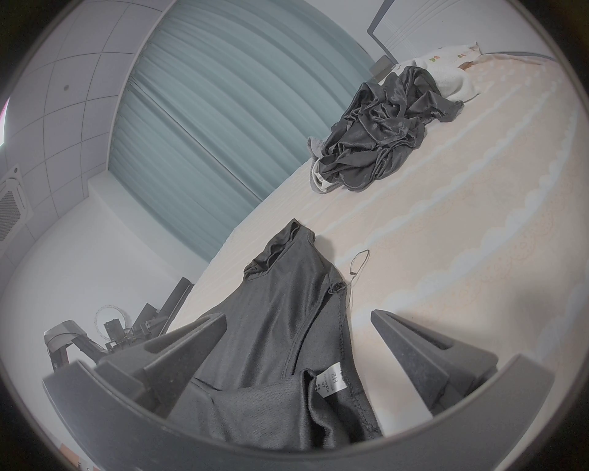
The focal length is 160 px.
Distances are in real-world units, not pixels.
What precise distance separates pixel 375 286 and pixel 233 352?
0.691 ft

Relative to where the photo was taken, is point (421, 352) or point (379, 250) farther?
point (379, 250)

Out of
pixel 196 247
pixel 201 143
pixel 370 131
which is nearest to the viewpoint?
pixel 370 131

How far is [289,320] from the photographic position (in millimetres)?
161

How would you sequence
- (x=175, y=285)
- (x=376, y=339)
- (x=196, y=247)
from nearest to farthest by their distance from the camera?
(x=376, y=339), (x=175, y=285), (x=196, y=247)

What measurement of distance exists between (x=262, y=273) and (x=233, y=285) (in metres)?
0.168

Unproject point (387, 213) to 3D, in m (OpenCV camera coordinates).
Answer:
(0.110, -0.026, 0.170)

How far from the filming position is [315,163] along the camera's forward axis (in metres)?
0.351

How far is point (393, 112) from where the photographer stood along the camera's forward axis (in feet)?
0.707

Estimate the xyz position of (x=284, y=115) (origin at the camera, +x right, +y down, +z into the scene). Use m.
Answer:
(-0.088, -1.073, 1.206)

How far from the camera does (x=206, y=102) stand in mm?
1140

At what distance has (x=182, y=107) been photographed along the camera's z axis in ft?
3.763

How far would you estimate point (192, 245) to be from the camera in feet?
7.610

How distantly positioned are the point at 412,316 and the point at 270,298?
7.11 inches

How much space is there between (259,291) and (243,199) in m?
1.677

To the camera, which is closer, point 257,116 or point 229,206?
point 257,116

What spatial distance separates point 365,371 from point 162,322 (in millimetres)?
2517

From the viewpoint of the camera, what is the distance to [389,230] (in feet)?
0.507

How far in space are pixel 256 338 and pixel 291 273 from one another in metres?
0.098

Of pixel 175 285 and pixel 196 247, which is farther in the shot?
pixel 196 247

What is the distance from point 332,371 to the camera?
95mm

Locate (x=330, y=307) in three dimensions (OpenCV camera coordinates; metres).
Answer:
(0.035, 0.069, 0.143)

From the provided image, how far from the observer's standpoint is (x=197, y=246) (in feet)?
7.593
